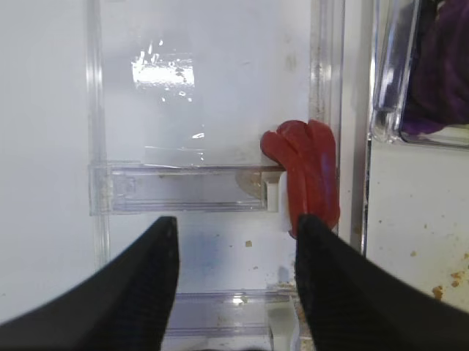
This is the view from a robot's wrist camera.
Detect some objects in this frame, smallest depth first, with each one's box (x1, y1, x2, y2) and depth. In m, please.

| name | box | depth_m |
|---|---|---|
| red rubber object | [261, 121, 340, 238] | 0.221 |
| clear plastic container | [370, 0, 469, 148] | 0.222 |
| purple cloth | [402, 0, 469, 135] | 0.243 |
| clear plastic container | [86, 0, 344, 339] | 0.269 |
| clear plastic container | [162, 291, 313, 351] | 0.289 |

